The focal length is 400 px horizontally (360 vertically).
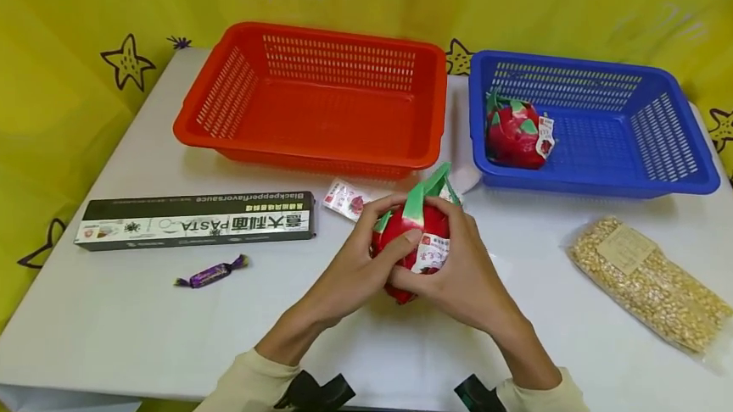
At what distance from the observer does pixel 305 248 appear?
1.882ft

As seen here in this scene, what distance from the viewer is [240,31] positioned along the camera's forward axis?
2.068ft

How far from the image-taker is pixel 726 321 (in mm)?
485

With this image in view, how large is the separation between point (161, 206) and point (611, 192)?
25.84 inches

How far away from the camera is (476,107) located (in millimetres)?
560

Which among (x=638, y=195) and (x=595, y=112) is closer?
(x=638, y=195)

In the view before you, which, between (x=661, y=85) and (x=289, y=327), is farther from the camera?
(x=661, y=85)

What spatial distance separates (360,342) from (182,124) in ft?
1.254

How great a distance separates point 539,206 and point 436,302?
0.307 m

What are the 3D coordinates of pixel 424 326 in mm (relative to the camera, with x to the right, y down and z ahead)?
(74, 165, 512)

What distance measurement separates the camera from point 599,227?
544 millimetres

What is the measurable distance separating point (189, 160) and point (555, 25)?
0.619 meters

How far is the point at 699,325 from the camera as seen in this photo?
477mm

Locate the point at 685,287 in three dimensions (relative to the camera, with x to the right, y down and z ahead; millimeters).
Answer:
(418, 121, 492)

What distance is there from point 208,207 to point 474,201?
37.3 centimetres

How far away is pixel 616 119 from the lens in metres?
0.659

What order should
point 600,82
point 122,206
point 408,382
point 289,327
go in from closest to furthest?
point 289,327 < point 408,382 < point 122,206 < point 600,82

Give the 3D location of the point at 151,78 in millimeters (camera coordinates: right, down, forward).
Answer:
(-381, -256, 749)

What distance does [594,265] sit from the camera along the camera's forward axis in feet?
1.726

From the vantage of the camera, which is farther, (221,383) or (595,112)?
(595,112)

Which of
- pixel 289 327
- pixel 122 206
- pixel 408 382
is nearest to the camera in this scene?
pixel 289 327

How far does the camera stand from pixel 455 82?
28.09 inches

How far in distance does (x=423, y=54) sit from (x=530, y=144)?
0.767ft
